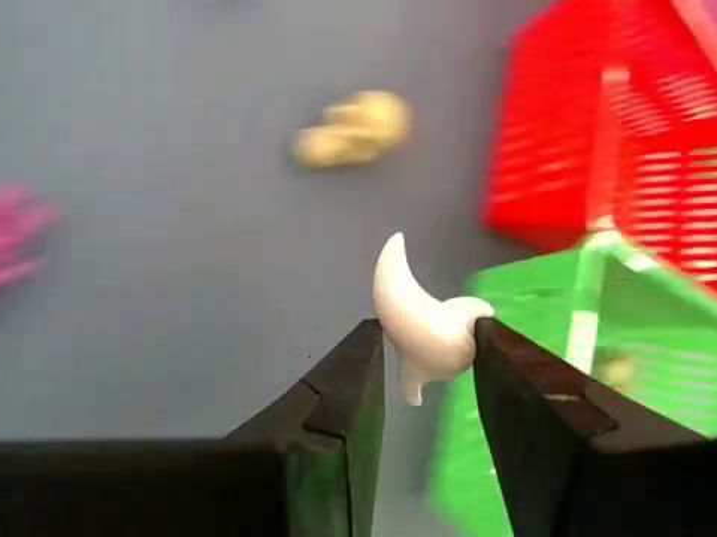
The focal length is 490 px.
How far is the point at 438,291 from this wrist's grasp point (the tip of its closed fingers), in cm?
7.6

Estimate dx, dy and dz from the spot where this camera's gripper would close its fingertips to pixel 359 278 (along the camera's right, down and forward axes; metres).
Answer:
(-0.015, -0.015, 0.053)

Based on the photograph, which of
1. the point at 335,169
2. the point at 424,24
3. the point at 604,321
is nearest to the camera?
the point at 335,169

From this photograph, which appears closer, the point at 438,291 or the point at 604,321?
the point at 438,291

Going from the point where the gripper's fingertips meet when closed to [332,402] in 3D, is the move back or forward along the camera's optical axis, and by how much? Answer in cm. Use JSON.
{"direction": "back", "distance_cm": 4.0}

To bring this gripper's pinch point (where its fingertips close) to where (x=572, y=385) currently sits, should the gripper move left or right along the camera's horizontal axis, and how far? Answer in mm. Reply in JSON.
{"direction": "right", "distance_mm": 17}

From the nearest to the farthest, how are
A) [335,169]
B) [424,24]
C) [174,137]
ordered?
[174,137]
[335,169]
[424,24]

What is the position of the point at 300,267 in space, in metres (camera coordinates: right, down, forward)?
(-0.017, 0.000, 0.149)

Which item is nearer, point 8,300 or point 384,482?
point 8,300

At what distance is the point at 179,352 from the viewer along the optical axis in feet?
0.418

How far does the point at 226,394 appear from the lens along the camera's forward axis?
134 mm

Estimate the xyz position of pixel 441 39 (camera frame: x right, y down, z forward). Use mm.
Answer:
(32, -88, 185)

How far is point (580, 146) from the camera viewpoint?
15.9 cm

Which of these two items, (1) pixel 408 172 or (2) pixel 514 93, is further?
(2) pixel 514 93

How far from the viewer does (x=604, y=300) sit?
0.198 m

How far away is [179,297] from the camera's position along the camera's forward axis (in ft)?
0.419

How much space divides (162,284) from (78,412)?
35 mm

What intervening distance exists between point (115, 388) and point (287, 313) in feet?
0.159

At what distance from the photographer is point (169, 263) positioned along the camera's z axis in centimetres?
12.6

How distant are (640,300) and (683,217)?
9.8 cm

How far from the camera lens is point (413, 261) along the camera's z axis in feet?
0.577

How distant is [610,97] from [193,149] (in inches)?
5.16

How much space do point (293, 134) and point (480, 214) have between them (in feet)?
0.287

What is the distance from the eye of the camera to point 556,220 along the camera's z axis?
16.3 centimetres

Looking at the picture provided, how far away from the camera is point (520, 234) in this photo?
0.195m

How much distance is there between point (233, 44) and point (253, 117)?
0.067ft

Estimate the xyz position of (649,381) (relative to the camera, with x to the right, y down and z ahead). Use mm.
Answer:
(153, 59, 248)
